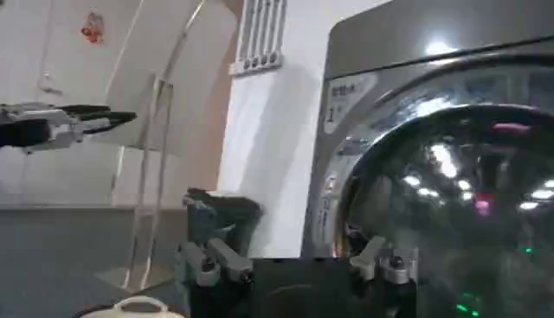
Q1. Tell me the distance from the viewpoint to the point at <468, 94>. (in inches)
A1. The point at <468, 94> has a depth from the camera of 18.3 inches.

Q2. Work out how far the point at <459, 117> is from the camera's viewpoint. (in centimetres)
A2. In camera coordinates, the point at <459, 117> has a depth of 48.5 centimetres.

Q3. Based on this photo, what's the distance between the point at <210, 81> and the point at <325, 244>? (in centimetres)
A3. The real-world distance between the point at <210, 81> and the point at <325, 244> is approximately 157.2 centimetres.

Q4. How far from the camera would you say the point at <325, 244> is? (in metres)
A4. The camera is separated from the point at <325, 244> by 0.645 metres.

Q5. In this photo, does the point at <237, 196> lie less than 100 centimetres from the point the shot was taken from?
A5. No

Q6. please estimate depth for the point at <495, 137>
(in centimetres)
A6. The point at <495, 137> is at a depth of 46.5 centimetres.

